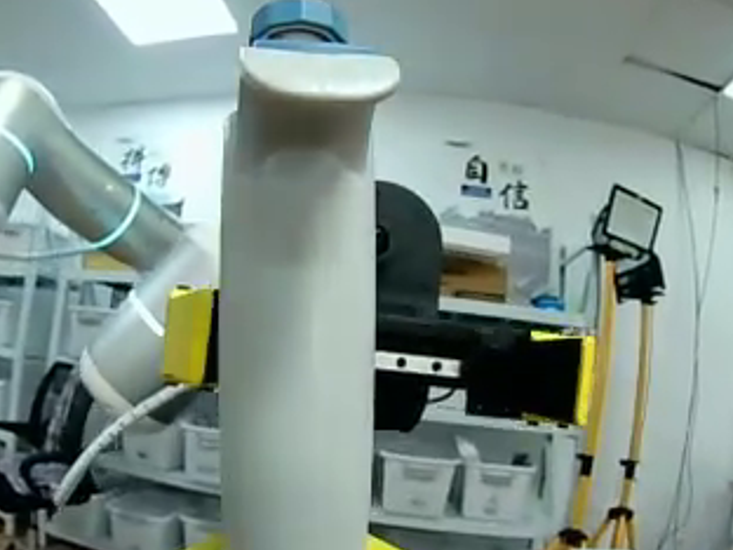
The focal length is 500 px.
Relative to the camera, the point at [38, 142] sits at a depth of 44 cm.
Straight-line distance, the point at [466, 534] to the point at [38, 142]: 211 cm.
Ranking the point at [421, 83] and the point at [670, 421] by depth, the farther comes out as the point at [421, 83].
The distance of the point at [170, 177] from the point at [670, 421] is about 307 cm.
